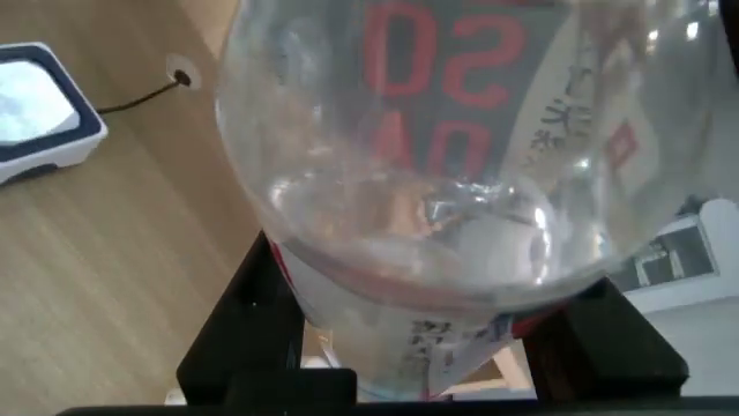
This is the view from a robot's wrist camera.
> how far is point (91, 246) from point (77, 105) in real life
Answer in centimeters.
13.6
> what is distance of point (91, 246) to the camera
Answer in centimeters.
37.1
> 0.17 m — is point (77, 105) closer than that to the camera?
No.
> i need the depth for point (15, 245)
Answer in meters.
0.322
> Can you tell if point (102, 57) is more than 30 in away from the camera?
No.
